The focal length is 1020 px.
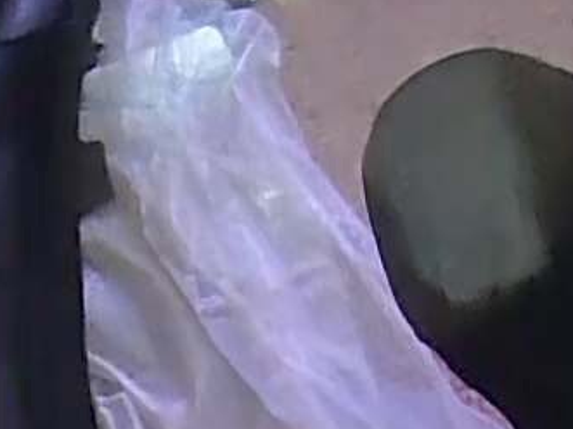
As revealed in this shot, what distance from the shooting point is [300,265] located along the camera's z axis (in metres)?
1.003

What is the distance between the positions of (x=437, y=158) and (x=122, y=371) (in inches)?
19.24

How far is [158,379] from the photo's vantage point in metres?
0.943

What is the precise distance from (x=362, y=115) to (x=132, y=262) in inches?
12.91

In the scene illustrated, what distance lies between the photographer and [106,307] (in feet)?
3.253

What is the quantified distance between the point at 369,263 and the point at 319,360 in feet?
0.348

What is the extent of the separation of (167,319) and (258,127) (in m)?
0.254

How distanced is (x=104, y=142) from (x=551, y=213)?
0.687 m

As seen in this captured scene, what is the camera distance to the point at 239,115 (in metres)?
1.106

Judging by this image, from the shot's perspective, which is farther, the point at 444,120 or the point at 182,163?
the point at 182,163

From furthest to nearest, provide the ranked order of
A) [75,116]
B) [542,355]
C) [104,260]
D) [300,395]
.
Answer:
1. [75,116]
2. [104,260]
3. [300,395]
4. [542,355]

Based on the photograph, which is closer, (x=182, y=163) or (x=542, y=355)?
(x=542, y=355)

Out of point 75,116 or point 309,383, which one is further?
point 75,116

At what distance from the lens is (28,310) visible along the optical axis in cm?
102.2

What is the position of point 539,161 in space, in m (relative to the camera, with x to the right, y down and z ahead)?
(0.138, -0.029, 0.556)

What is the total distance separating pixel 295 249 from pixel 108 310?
0.190 meters

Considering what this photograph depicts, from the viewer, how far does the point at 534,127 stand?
558 mm

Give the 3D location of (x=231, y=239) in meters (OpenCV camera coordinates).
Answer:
(-0.055, 0.024, 1.012)

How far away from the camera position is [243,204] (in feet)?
3.431

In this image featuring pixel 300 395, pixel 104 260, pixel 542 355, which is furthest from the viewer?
pixel 104 260

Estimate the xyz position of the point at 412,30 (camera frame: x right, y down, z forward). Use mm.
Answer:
(158, -230, 1256)

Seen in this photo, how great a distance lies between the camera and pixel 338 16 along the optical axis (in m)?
1.234

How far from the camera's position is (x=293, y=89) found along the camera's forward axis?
1159 mm
